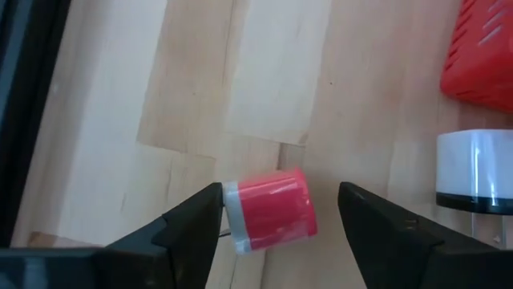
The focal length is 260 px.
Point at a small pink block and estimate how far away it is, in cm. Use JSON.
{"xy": [271, 209], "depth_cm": 10.1}
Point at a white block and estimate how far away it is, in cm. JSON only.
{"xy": [477, 170], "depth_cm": 10.4}
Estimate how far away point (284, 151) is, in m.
0.130
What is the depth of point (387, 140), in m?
0.129
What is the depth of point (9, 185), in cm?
12.6
